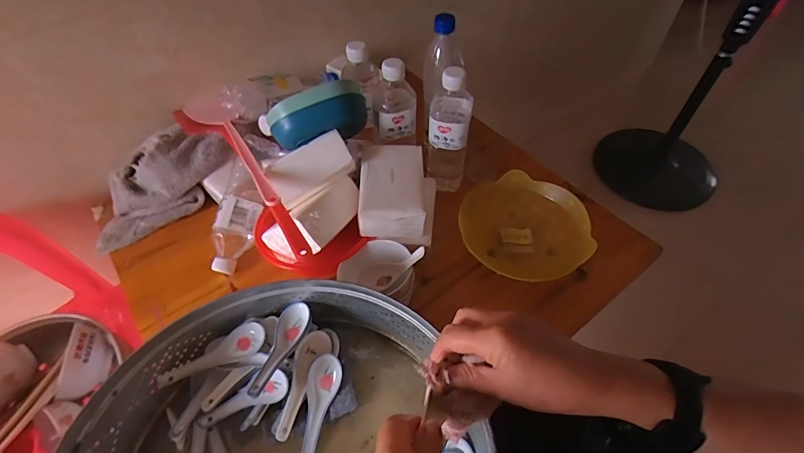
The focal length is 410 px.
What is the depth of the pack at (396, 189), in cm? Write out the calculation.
Edges: (402, 145), (402, 244)
True size across the line of sight ≈ 14.2 cm
Size in the image = 244 - 145 = 99 px
Depth = focal length * true size / size in the image = 410 * 14.2 / 99 = 58.8 cm
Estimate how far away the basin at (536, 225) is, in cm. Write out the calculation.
Edges: (458, 225), (591, 225)
True size across the line of sight ≈ 19.4 cm
Size in the image = 591 - 458 = 133 px
Depth = focal length * true size / size in the image = 410 * 19.4 / 133 = 59.8 cm
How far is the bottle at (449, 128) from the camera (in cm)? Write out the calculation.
Edges: (456, 66), (438, 190)
True size across the line of sight ≈ 19.3 cm
Size in the image = sqrt((456 - 438)^2 + (190 - 66)^2) = 125 px
Depth = focal length * true size / size in the image = 410 * 19.3 / 125 = 63.3 cm
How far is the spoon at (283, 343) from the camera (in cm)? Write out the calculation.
Edges: (304, 302), (257, 397)
True size across the line of sight ≈ 12.1 cm
Size in the image = sqrt((304 - 257)^2 + (397 - 302)^2) = 106 px
Depth = focal length * true size / size in the image = 410 * 12.1 / 106 = 46.8 cm
